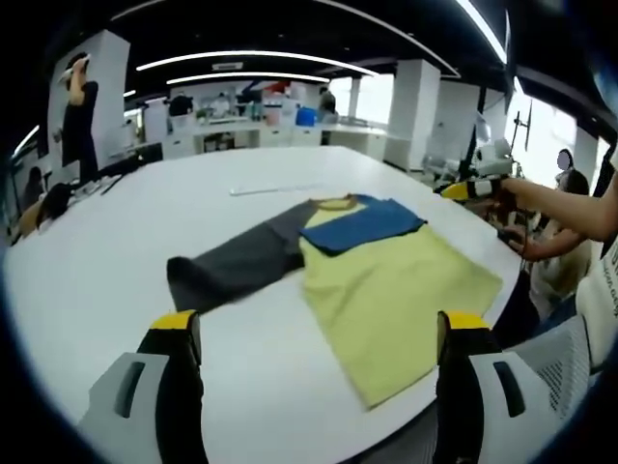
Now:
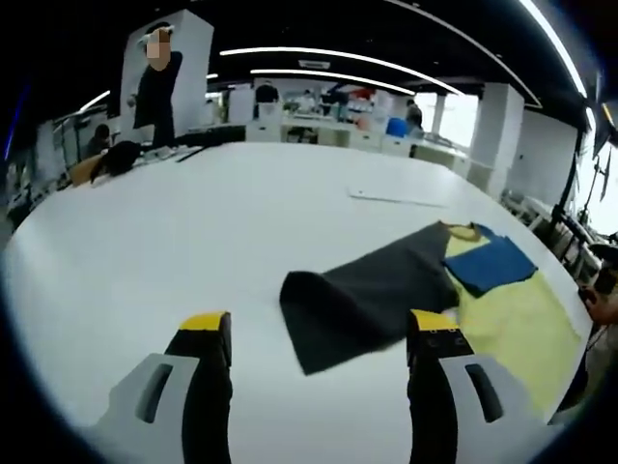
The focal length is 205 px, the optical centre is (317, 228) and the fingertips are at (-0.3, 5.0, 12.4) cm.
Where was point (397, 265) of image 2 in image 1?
[255, 241]
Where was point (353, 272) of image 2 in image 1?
[217, 251]
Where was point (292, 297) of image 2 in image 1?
[173, 277]
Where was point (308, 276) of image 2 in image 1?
[178, 260]
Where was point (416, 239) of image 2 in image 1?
[281, 217]
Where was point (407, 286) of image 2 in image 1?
[260, 256]
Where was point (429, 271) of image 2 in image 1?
[279, 241]
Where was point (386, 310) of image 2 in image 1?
[234, 274]
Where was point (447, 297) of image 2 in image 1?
[292, 259]
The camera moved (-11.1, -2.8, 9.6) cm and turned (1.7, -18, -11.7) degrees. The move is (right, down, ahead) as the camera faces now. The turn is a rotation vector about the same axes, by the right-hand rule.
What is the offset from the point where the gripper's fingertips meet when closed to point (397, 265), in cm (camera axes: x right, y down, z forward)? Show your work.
In image 1: (255, 241)
Lens distortion: too large to triangulate
Depth by eye ≈ 26.5 cm
Right of the camera ≈ 11.0 cm
Down from the camera ≈ 5.1 cm
Offset = (right, down, depth) − fingertips = (11.0, 5.1, 26.5) − (-0.3, 5.0, 12.4) = (11.3, 0.1, 14.1) cm
Between the fingers? no
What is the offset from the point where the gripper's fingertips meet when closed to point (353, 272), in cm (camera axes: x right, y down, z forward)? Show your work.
In image 1: (217, 251)
Lens distortion: too large to triangulate
Depth by eye ≈ 25.0 cm
Right of the camera ≈ 4.6 cm
Down from the camera ≈ 5.5 cm
Offset = (right, down, depth) − fingertips = (4.6, 5.5, 25.0) − (-0.3, 5.0, 12.4) = (4.9, 0.5, 12.6) cm
Between the fingers? no
